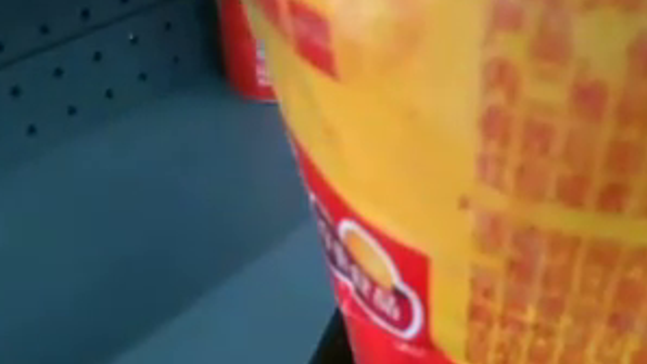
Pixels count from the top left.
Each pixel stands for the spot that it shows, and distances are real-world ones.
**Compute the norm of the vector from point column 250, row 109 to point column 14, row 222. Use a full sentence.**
The segment joining point column 250, row 109 and point column 14, row 222 has a length of 14.9 cm.

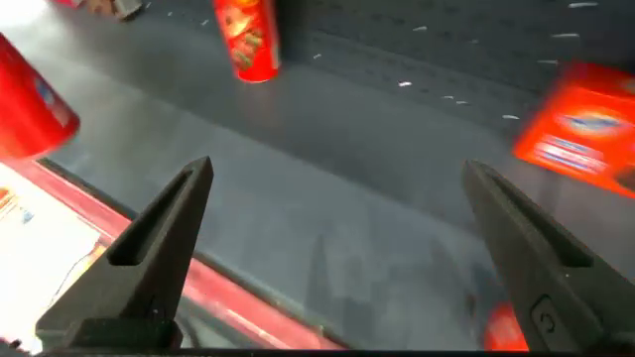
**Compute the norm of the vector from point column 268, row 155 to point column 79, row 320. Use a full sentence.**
The segment joining point column 268, row 155 and point column 79, row 320 has a length of 32.4 cm.

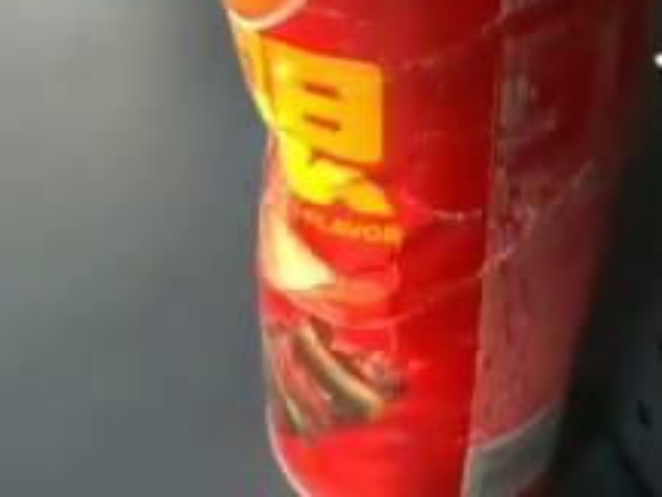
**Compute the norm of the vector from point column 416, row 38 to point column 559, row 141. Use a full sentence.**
The segment joining point column 416, row 38 and point column 559, row 141 has a length of 3.1 cm.

